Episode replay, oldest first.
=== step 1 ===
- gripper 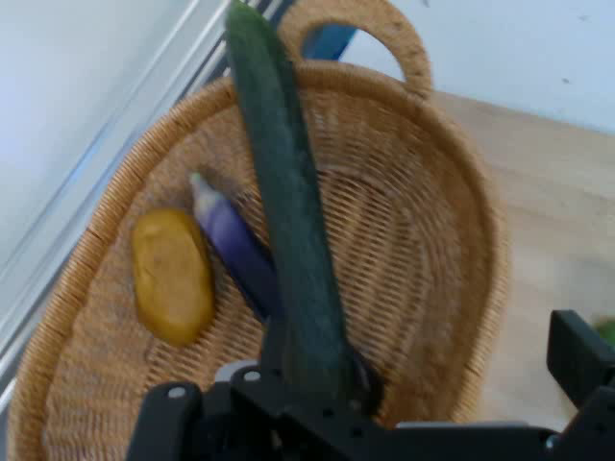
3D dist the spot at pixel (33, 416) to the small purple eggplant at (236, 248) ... 16.8 centimeters
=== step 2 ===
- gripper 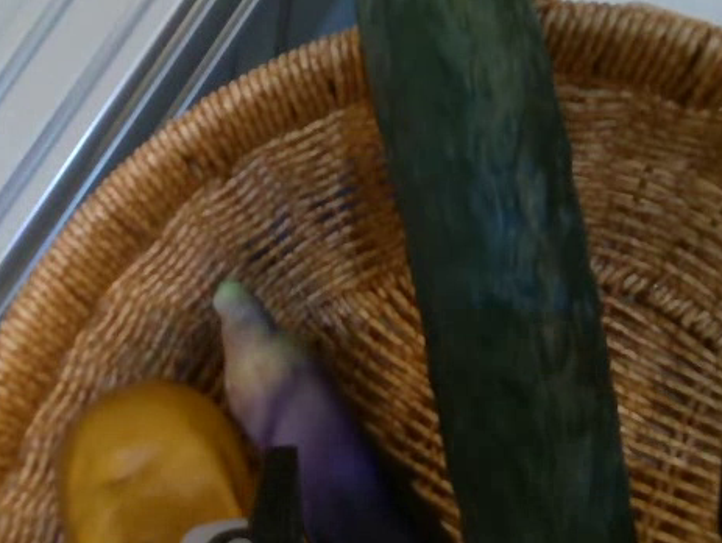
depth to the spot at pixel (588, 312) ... 19.2 centimeters
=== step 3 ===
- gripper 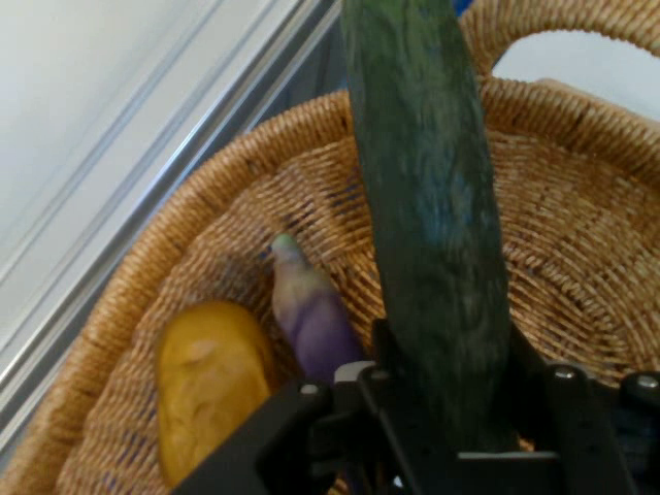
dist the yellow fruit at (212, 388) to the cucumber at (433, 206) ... 14.2 centimeters
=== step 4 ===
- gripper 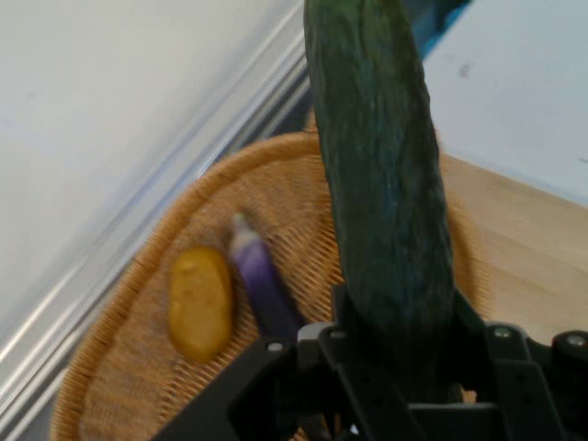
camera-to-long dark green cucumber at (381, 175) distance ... 13.9 centimeters
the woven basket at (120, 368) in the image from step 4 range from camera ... 45.5 centimeters
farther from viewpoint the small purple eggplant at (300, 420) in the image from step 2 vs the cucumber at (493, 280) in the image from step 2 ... the small purple eggplant
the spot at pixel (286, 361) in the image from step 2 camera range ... 26.0 centimeters
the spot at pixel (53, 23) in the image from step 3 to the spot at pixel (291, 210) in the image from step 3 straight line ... 18.0 centimeters
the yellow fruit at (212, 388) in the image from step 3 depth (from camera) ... 24.5 centimeters
